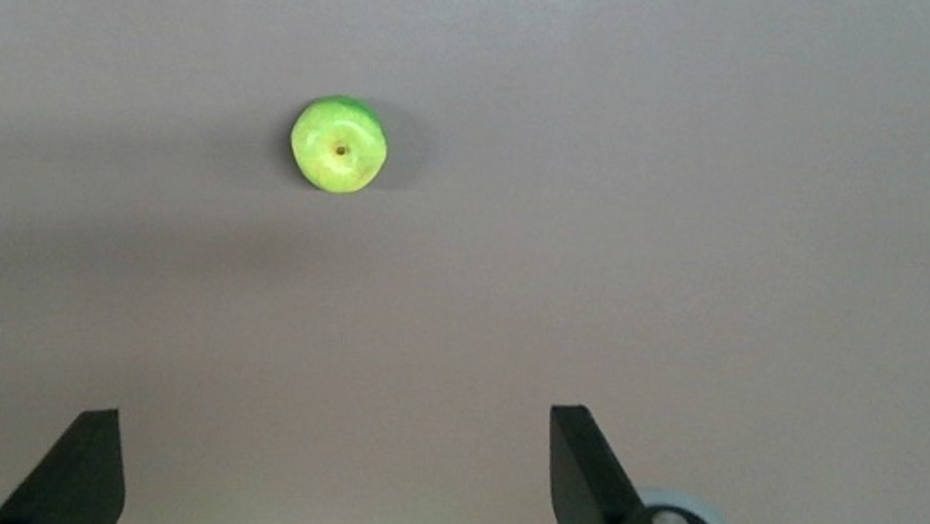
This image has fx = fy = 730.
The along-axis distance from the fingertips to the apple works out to 43.6 centimeters.
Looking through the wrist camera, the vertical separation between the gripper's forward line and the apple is 1.6 centimeters up.
